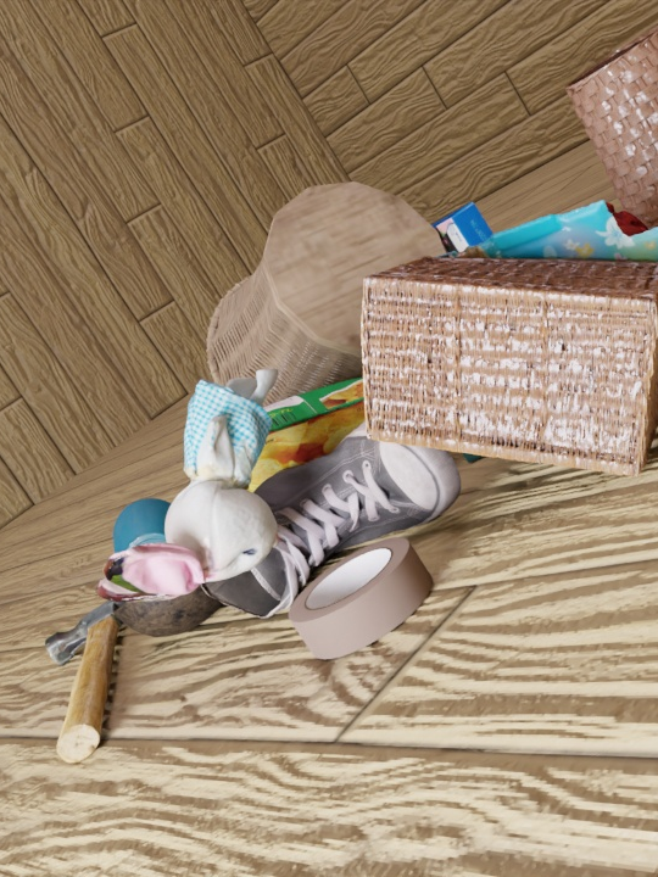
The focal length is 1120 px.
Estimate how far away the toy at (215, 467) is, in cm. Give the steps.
Endpoints: (275, 370), (159, 598)
True size ≈ 18.5 cm
Size in pixels = √((275 − 159)² + (598 − 370)²) = 256 px
Distance = focal length × true size ÷ size in pixels = 1120 × 18.5 ÷ 256 = 80.9 cm
